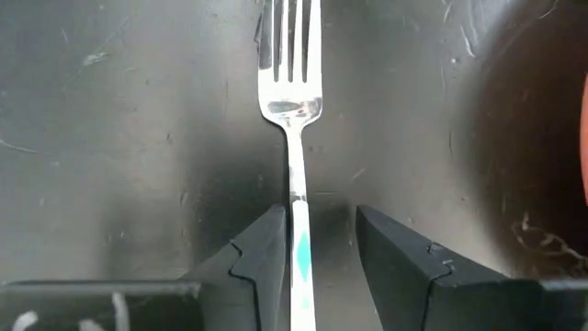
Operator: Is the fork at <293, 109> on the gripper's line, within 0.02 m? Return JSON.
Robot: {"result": false}
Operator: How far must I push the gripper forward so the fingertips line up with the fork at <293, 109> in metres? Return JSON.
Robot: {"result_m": 0.01}
